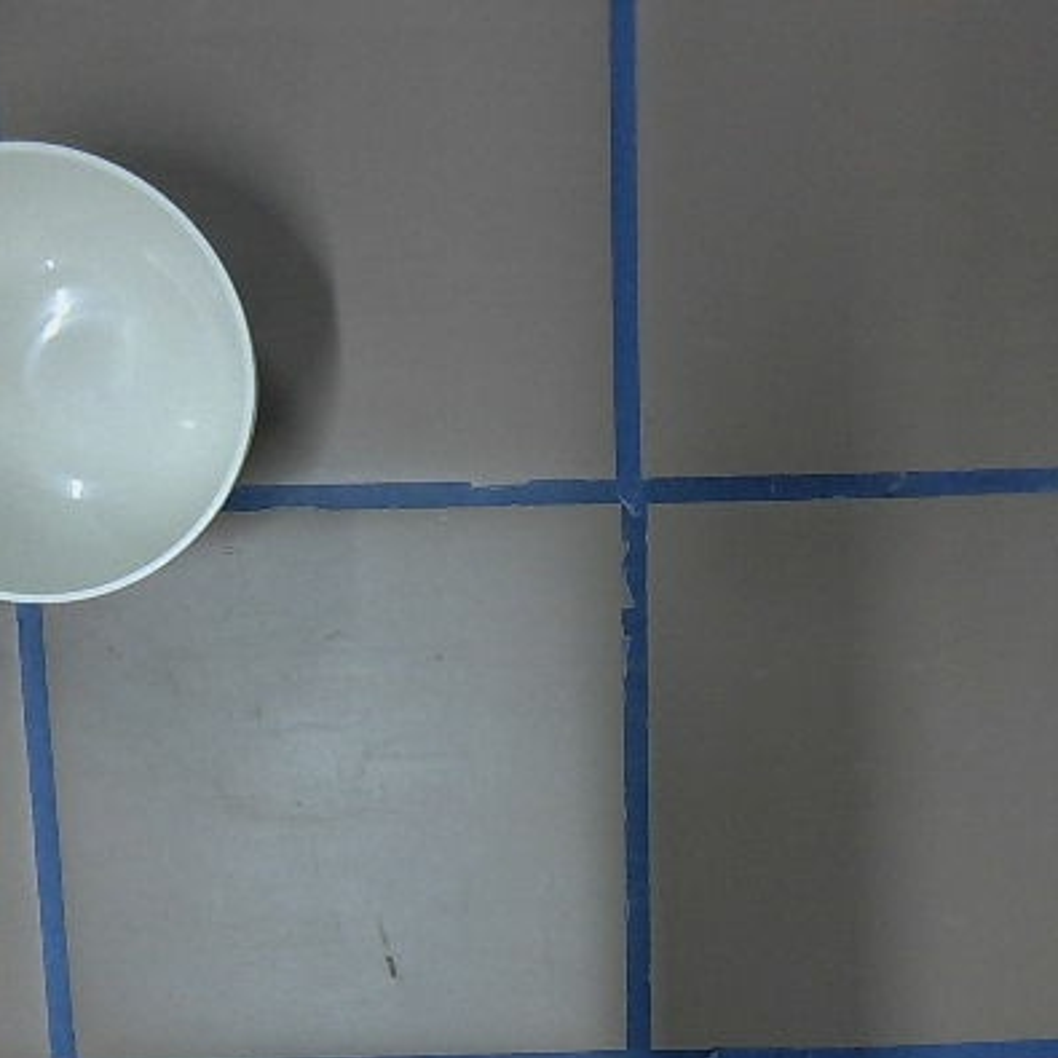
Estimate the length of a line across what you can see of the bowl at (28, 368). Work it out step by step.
Actual size: about 15.7 cm
Edges: (29, 143), (29, 601)
Size in pixels = 601 - 143 = 458 px
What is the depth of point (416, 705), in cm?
51.1
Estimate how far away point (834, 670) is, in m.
0.509
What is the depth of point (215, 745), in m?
0.514
